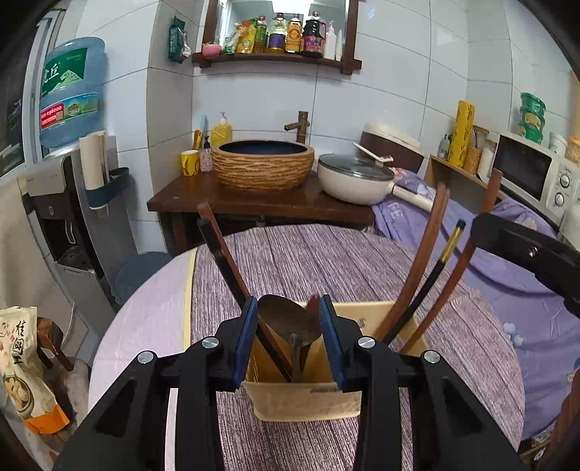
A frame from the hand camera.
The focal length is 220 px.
Pixel (323, 169) or pixel (226, 111): which one is nearer the camera?

pixel (323, 169)

What's the distance from my viewpoint to pixel (427, 180) in cm?

approximately 107.3 centimeters

In the actual world, pixel (226, 111) is how far from pixel (294, 197) in cm?

approximately 59.6 centimeters

Would pixel (183, 212) be more than 100 centimeters from the camera in this shot? Write 1 for yes and 0 for no.

0

I'd like to know the distance between pixel (182, 130) and pixel (427, 180). I need it in cm.

approximately 132.0 centimeters

distance from camera to pixel (294, 197) in cm?

approximately 74.2 centimeters

